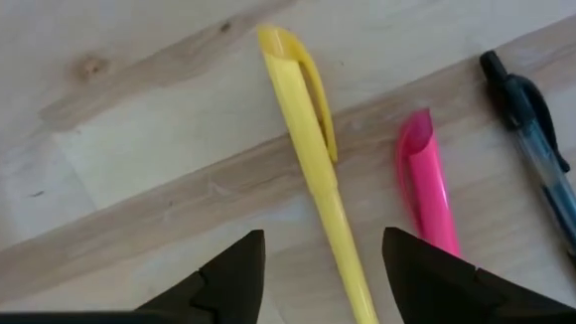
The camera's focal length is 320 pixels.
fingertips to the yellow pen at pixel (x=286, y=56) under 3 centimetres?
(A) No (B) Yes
A
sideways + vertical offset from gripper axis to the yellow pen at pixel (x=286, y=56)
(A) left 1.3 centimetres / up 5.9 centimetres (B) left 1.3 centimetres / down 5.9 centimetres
A
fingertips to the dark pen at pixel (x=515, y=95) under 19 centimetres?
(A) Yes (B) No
A
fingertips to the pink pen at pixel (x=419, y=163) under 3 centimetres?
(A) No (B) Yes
A
